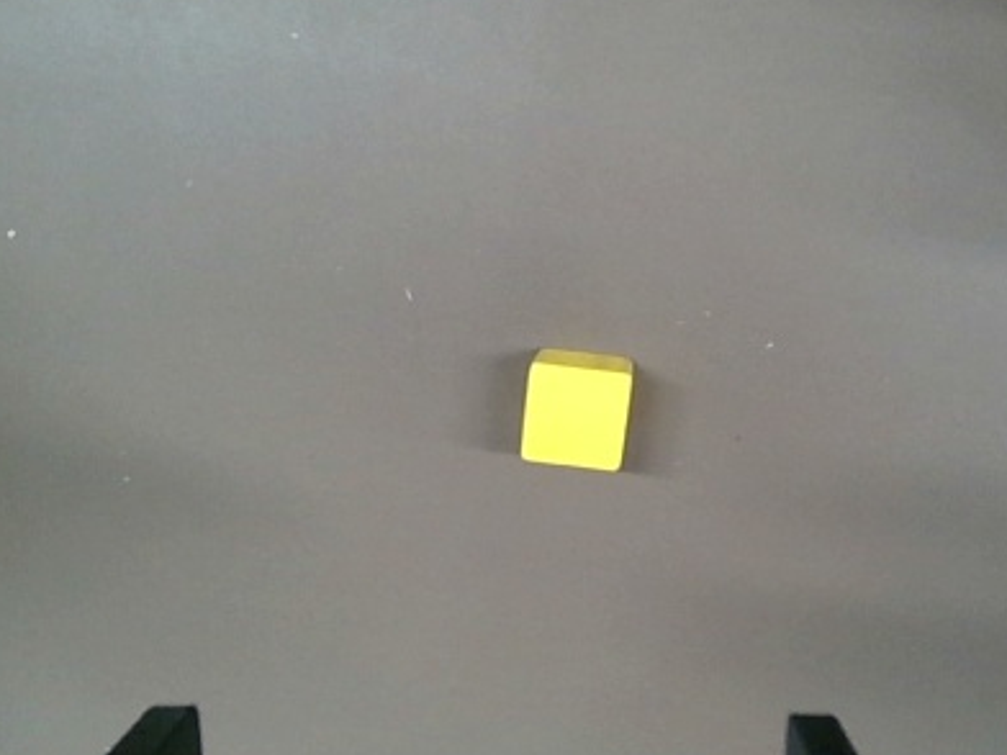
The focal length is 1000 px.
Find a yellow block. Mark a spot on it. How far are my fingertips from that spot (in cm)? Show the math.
Where the fingertips would meet: pixel (503, 738), depth ~ 16.4 cm
Yellow block: pixel (576, 417), depth ~ 48.4 cm
Forward = object depth - fingertip depth = 48.4 - 16.4 = 32.0 cm
Right of the fingertips ~ 1.5 cm
Down from the fingertips ~ -4.0 cm
Distance = sqrt(forward**2 + right**2 + down**2) = sqrt(32.0**2 + 1.5**2 + (-4.0)**2) = 32.3 cm
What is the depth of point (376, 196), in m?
0.520
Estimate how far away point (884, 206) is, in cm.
50.3
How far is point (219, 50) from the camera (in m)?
0.512
